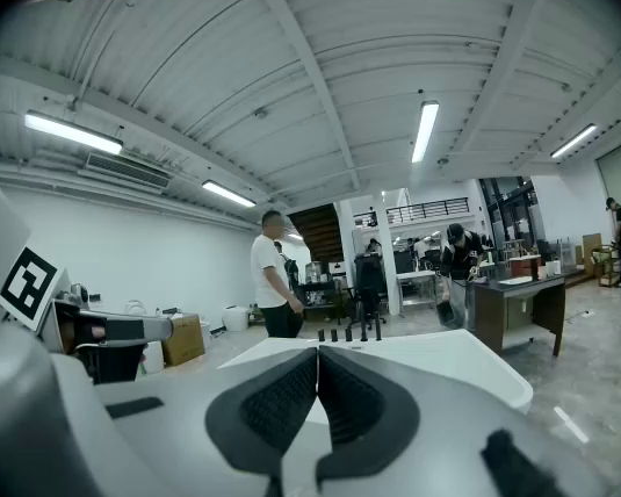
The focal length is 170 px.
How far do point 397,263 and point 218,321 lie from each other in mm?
4318

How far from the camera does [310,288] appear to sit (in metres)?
3.53

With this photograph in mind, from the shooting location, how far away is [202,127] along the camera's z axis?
1.74 meters

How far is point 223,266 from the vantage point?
13.584 feet

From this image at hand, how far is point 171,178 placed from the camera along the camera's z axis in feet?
8.40

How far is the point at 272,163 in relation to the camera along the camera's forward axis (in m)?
2.79

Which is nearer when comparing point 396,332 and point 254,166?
point 396,332

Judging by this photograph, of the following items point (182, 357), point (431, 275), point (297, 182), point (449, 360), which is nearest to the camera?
point (449, 360)

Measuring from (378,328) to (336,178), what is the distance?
320.1cm

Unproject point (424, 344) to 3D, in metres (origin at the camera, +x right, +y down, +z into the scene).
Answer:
(0.693, 0.578, 0.861)

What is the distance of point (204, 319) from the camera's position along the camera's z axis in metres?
3.34

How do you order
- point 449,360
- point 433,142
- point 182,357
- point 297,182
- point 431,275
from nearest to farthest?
point 449,360
point 182,357
point 433,142
point 431,275
point 297,182

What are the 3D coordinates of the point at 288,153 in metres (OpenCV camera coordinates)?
(-0.355, -1.499, 2.622)

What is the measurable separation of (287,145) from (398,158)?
201.3 centimetres

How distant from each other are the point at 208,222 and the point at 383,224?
4011 mm

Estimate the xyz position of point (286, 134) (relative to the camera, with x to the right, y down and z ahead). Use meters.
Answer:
(-0.338, -1.554, 2.177)

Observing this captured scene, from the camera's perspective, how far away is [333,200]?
400.5 cm

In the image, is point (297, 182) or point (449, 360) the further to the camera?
point (297, 182)

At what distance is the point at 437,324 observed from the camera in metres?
2.26

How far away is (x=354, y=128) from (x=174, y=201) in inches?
133.24

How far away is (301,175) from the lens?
3328 mm

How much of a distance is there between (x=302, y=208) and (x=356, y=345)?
3.66 m

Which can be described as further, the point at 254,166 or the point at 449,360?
the point at 254,166
